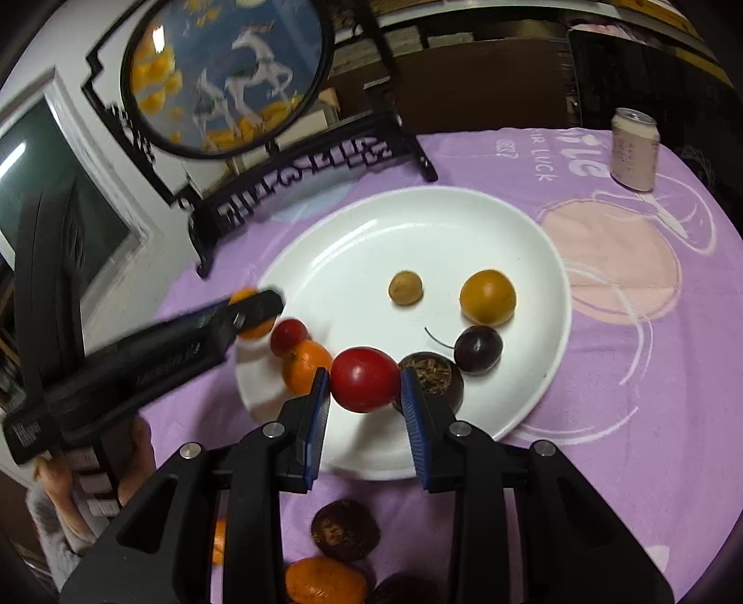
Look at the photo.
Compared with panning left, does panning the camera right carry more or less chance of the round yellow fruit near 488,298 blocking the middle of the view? more
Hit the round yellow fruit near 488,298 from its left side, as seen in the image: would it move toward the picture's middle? no
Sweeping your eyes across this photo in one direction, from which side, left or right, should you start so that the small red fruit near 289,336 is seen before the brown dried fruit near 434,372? left
